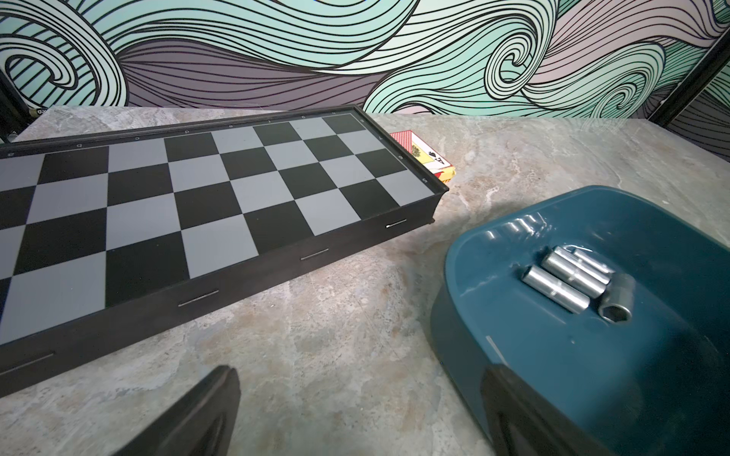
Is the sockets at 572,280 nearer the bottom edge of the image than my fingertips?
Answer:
No.
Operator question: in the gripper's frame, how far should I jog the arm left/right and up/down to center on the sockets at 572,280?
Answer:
To line the gripper up with the sockets at 572,280 in its own frame, it should move 0.195 m right and 0.056 m down.
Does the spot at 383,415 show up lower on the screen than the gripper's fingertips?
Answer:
Yes.
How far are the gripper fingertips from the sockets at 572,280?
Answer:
The separation between the fingertips and the sockets at 572,280 measures 0.240 m.
